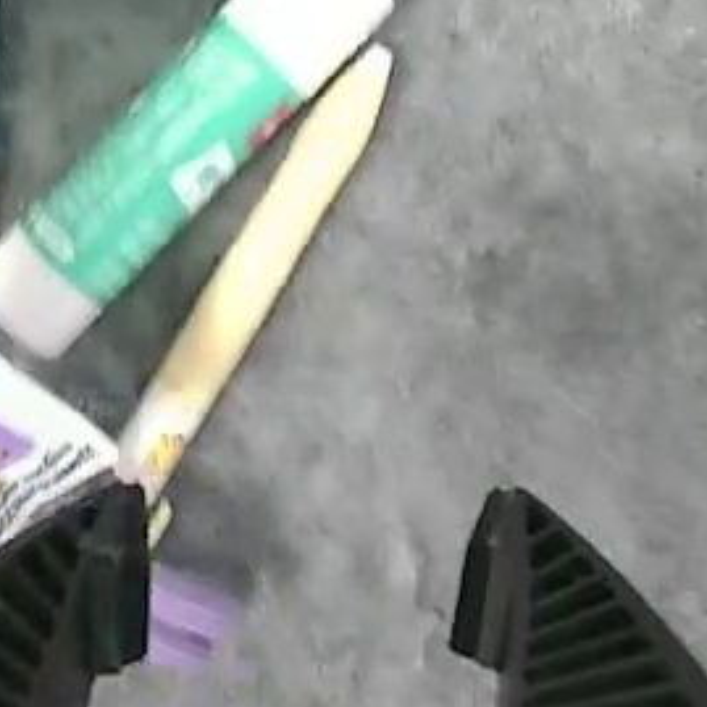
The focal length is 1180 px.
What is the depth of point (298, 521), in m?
0.217
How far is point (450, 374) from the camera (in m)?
0.213
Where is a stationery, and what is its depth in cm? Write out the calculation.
Position in the image: (174, 161)
Opposite edges: (138, 98), (224, 183)
Apparent size = √((224 - 138)² + (183 - 98)²) = 121 px
Real size ≈ 1.9 cm
Depth = focal length · real size / apparent size = 1180 · 1.9 / 121 = 18.5 cm
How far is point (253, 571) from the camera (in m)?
0.218
